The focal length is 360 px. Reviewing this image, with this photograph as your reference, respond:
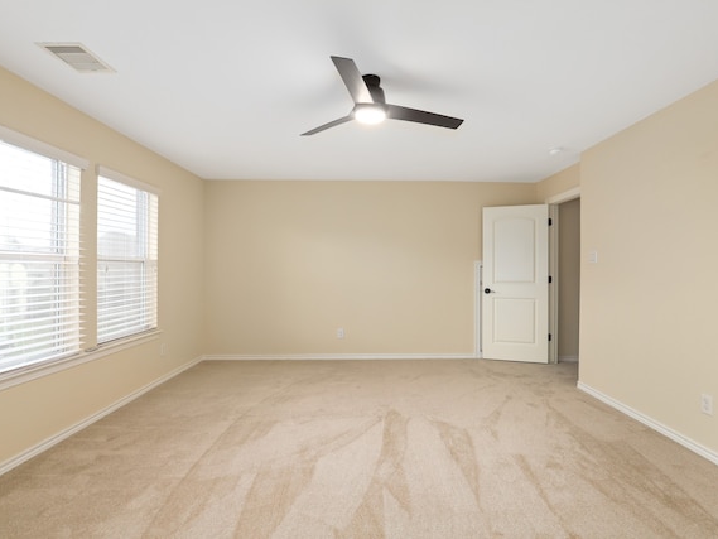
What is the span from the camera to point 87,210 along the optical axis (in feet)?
9.20

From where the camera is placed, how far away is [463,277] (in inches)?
185

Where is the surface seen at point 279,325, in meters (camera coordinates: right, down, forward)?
(-1.03, 0.73, 4.74)

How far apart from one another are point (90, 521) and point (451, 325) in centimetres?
389

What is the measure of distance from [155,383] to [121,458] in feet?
4.86

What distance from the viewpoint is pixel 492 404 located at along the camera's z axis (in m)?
3.09

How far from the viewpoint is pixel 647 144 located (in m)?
2.63

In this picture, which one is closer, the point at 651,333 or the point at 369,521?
the point at 369,521

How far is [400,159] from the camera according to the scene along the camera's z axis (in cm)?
379

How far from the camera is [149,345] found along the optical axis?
3.60 metres

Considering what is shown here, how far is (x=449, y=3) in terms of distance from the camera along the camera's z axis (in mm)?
1562

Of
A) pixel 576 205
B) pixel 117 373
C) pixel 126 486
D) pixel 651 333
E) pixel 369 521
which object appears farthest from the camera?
pixel 576 205

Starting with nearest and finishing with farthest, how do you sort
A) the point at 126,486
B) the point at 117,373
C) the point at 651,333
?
the point at 126,486 < the point at 651,333 < the point at 117,373

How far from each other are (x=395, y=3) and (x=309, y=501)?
2.41 m

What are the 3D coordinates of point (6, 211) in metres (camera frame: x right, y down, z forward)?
(-2.11, -0.35, 2.23)

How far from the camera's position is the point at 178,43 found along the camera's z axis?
1881 mm

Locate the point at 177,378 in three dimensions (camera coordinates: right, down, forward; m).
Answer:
(-1.96, 1.18, 3.97)

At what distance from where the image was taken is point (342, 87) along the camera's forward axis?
2314mm

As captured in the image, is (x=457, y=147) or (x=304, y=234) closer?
(x=457, y=147)

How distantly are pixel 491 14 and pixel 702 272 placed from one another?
6.76ft

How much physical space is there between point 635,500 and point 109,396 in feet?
12.0

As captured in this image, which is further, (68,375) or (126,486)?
(68,375)

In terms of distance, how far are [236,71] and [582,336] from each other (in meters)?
3.68
